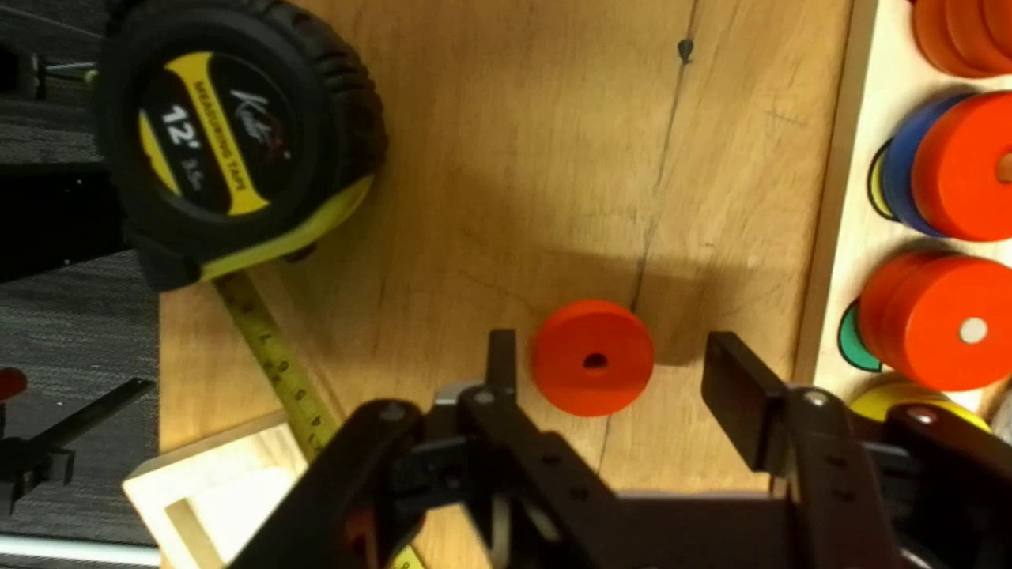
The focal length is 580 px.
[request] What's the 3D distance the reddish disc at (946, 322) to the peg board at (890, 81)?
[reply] Around 6.6 cm
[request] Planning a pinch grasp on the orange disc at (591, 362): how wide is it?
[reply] Around 3.5 cm
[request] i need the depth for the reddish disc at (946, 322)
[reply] Around 15.2 cm
